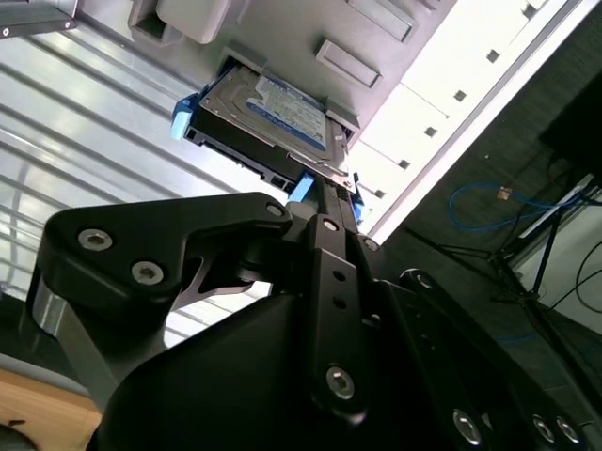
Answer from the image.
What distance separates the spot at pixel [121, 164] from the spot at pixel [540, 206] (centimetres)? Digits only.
135.1

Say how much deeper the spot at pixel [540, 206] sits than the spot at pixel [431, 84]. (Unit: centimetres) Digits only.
94.4

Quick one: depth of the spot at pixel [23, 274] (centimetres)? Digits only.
46.5

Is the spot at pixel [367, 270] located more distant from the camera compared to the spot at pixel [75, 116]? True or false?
false

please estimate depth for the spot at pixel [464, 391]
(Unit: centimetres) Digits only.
7.4

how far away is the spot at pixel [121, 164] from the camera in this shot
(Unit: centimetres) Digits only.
38.2

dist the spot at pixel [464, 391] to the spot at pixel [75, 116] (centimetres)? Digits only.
40.2

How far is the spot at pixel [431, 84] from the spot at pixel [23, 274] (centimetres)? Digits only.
52.1

